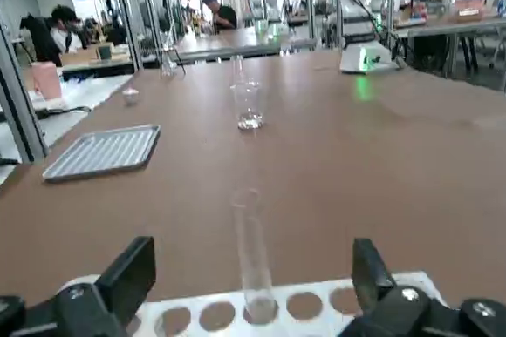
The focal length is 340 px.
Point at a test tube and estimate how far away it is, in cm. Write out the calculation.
Location: (249, 224)
Opposite edges: (239, 258), (267, 254)
Span in pixels = sqrt((267 - 239)**2 + (258 - 254)**2) = 28 px
Actual span ~ 1.7 cm
Distance from the camera = focal length * actual span / span in pixels = 340 * 1.7 / 28 = 20.6 cm
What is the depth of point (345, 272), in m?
0.367
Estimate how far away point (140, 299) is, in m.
0.127
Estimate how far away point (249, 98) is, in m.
0.833
